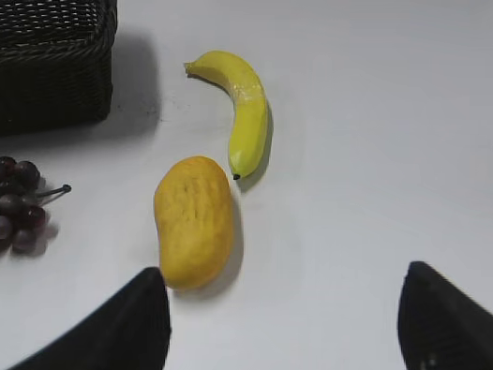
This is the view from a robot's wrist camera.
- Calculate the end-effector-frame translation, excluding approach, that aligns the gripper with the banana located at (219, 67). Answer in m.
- Left 0.063 m / up 0.007 m
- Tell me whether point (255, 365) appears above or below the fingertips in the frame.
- Below
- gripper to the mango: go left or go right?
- Left
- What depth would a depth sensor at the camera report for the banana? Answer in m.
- ~0.482 m
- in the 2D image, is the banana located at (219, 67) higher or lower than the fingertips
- Higher
